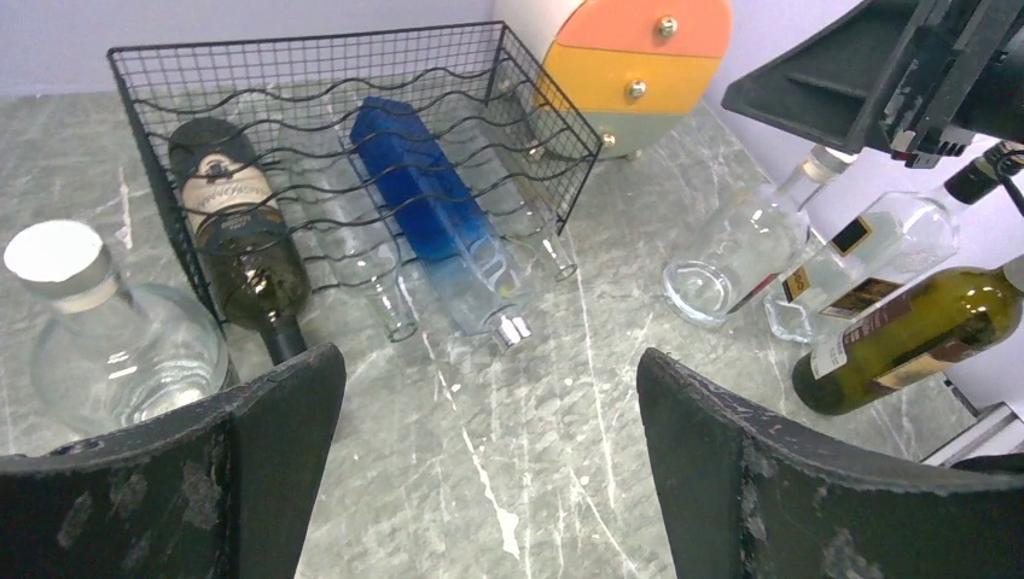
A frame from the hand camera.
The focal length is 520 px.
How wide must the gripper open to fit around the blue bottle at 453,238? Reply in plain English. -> 0.076 m
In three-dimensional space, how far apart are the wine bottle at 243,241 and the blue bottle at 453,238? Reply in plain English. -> About 0.175 m, straight-line.
